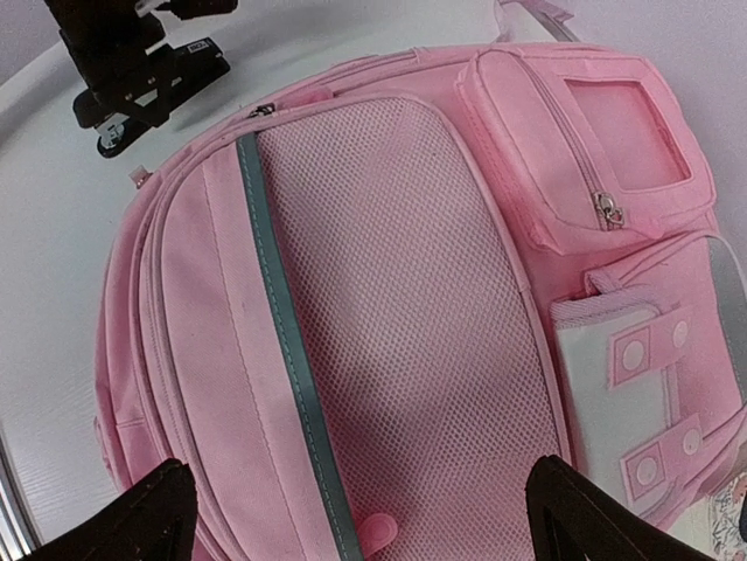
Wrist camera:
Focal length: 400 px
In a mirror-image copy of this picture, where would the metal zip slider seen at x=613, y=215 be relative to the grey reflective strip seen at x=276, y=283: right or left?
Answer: left
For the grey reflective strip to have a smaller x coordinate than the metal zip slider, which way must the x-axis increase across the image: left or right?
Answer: right
